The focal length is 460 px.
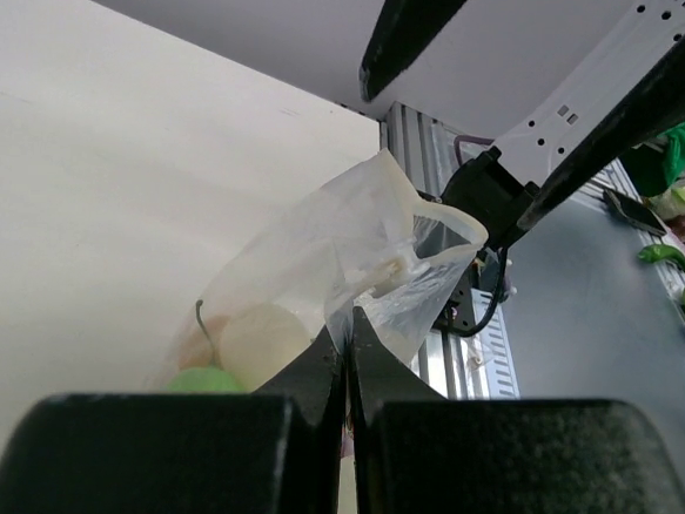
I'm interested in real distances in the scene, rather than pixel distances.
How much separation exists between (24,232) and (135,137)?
0.495 feet

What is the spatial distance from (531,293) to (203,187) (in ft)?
1.346

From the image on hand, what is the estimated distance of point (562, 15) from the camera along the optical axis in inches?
24.34

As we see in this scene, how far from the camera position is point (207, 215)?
0.438 m

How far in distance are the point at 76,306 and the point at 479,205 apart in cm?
35.1

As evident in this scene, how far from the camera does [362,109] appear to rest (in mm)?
732

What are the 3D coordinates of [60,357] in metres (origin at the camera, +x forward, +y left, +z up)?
(0.313, 0.192, -0.069)

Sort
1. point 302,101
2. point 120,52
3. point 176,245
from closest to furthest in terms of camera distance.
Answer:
point 176,245, point 120,52, point 302,101

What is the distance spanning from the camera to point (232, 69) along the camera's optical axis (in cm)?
60.0

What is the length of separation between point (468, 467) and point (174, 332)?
0.356 meters

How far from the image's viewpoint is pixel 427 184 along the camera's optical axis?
62.3 cm

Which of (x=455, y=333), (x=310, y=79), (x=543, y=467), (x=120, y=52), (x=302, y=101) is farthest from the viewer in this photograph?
(x=310, y=79)

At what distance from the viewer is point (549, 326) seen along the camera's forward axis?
548 millimetres

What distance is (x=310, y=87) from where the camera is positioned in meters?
0.706

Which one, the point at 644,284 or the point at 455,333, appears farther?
the point at 644,284

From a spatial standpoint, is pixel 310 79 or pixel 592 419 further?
pixel 310 79

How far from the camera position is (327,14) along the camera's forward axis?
62.7 centimetres

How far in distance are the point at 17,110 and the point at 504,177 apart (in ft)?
1.465

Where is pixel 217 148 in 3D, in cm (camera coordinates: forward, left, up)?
(49.9, 13.4, 11.7)

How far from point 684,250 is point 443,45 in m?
0.632

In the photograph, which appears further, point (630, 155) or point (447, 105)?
point (630, 155)

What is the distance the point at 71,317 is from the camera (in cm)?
33.2

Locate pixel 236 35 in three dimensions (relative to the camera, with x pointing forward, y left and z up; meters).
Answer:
(0.648, 0.149, 0.311)
